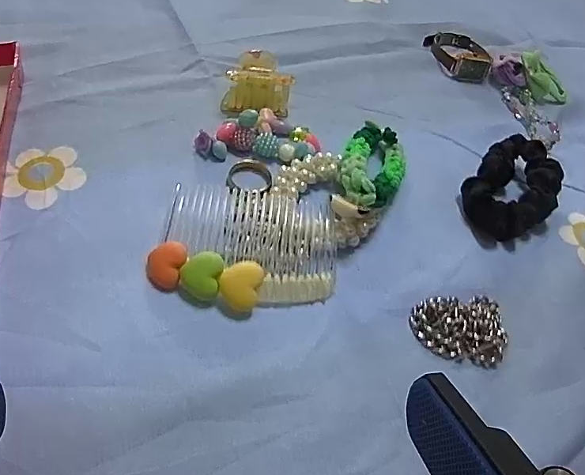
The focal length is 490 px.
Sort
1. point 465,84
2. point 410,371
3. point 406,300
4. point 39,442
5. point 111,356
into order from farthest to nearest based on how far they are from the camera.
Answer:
point 465,84
point 406,300
point 410,371
point 111,356
point 39,442

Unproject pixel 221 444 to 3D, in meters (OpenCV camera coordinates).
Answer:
(-0.025, 0.079, 0.173)

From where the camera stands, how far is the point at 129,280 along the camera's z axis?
0.207 m

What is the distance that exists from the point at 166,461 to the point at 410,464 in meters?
0.097

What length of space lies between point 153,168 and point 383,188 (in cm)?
12.1

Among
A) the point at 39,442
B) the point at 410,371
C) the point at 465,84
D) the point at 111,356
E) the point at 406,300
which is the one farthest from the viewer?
the point at 465,84

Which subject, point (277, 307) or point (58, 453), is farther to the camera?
point (277, 307)

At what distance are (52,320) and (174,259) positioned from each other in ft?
0.194

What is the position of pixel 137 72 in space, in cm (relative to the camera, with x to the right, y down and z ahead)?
(-9.8, -10.8, 29.4)

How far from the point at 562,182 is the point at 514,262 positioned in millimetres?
103

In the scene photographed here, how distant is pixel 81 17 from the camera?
1.054ft

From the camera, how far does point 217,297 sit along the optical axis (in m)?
0.211

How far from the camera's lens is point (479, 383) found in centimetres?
21.1

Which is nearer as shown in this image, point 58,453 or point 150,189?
point 58,453

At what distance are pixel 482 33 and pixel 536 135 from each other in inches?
5.98

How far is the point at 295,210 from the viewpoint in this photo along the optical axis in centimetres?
23.9

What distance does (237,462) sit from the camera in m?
0.169

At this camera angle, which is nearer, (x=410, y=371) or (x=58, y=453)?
(x=58, y=453)

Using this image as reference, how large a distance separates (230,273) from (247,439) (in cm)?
6.9

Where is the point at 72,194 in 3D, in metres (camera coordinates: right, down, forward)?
(-0.110, -0.022, 0.229)

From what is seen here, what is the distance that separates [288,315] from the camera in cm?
21.4

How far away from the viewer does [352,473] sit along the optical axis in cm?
17.5

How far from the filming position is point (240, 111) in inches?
11.40
